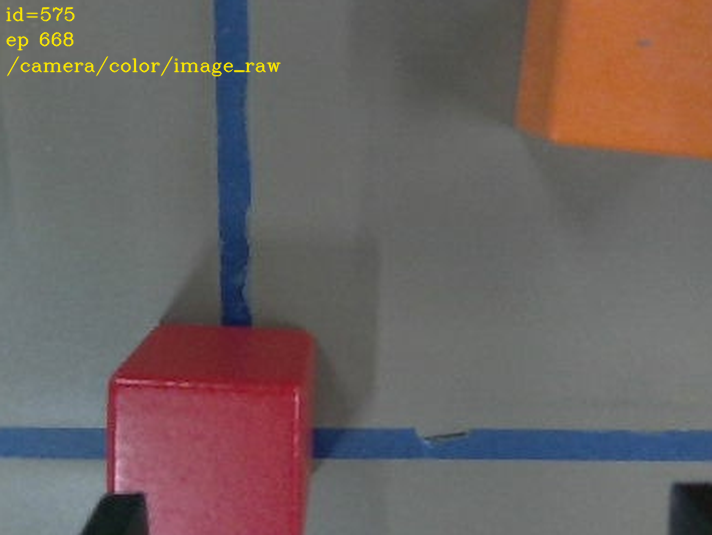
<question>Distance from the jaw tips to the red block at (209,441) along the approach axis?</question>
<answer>around 5.3 cm</answer>
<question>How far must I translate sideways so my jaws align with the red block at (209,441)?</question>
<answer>left: 4.4 cm</answer>
